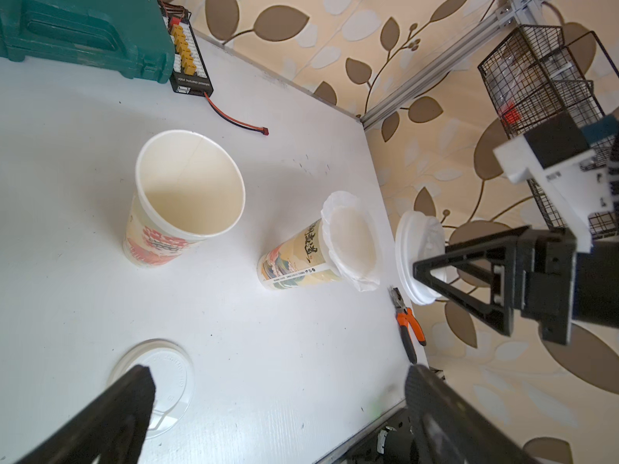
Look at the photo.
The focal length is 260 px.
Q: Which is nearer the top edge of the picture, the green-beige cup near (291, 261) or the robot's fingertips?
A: the green-beige cup near (291, 261)
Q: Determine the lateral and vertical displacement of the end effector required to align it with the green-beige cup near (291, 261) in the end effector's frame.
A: 1.6 centimetres to the right and 10.0 centimetres down
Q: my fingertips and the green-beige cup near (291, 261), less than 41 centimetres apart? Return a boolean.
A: true
